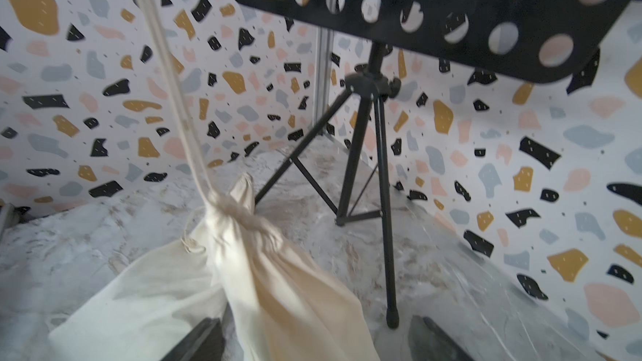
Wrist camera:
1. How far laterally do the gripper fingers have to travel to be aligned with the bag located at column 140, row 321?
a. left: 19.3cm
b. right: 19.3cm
a
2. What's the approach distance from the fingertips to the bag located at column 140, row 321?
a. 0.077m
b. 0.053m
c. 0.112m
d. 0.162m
c
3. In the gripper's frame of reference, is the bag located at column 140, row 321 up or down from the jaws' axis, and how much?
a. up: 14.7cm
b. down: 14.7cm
b
